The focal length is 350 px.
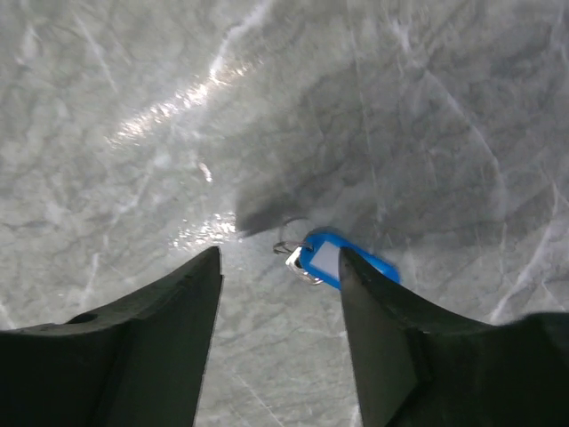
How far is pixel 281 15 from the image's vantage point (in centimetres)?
11.8

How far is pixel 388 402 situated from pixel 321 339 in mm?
113

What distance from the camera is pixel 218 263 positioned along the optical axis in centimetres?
14.0

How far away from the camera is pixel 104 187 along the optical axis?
0.163 m

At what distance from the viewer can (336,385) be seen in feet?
0.651

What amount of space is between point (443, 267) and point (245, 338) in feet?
0.362

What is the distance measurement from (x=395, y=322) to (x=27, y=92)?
170 mm

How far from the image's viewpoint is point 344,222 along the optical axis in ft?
0.494

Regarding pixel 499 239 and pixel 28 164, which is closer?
pixel 499 239

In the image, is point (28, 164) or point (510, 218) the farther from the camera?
point (28, 164)

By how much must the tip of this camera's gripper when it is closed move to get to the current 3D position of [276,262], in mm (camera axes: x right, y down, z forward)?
(-2, 6, 17)

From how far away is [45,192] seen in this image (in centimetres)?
17.0

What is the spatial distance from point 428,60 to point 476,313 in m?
0.114

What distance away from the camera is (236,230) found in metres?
0.162

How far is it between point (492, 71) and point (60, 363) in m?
0.139

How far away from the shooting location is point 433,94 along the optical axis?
0.400 ft

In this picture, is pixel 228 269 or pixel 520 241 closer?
pixel 520 241

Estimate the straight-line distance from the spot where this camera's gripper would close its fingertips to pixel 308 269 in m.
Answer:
0.019

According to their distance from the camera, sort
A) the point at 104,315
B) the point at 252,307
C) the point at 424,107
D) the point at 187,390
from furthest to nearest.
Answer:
the point at 252,307, the point at 424,107, the point at 187,390, the point at 104,315

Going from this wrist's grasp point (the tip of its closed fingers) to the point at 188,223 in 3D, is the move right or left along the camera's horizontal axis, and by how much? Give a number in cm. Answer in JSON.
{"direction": "left", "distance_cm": 4.3}

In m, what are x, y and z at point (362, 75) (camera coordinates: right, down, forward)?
(0.025, -0.048, 0.123)

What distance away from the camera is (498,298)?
0.509 ft

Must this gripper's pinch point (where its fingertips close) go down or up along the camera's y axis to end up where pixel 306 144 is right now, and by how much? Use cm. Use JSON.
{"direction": "up", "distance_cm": 4.5}

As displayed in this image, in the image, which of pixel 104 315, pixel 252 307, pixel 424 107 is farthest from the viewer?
pixel 252 307

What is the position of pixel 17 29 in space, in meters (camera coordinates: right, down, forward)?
(-0.107, -0.071, 0.136)

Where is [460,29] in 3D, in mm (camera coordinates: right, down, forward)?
(55, -59, 112)

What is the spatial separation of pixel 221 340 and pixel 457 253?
0.133 meters
